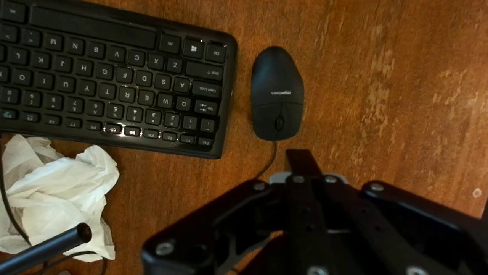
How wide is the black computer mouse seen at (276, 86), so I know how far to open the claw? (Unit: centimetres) The breadth of the black computer mouse seen at (276, 86) is about 5.7 centimetres.
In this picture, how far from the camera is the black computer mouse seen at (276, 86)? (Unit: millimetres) The black computer mouse seen at (276, 86) lies at roughly 301 millimetres from the camera.
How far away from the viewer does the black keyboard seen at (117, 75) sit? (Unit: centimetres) From the lens, the black keyboard seen at (117, 75) is about 28.0 centimetres away.
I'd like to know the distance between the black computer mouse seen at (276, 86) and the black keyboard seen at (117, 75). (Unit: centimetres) The estimated distance from the black keyboard seen at (117, 75) to the black computer mouse seen at (276, 86) is 16.3 centimetres.
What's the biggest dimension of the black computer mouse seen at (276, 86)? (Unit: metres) In the real world, the longest dimension of the black computer mouse seen at (276, 86) is about 0.106 metres.
